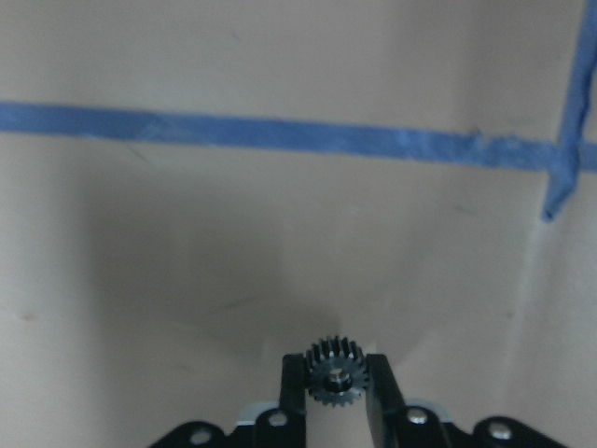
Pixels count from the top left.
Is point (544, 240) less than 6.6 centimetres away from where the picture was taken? nope
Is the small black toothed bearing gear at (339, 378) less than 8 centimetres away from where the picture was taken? nope
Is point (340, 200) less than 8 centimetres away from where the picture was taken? nope
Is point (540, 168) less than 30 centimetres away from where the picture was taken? yep
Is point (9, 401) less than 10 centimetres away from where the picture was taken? nope
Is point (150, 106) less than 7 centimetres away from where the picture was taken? nope
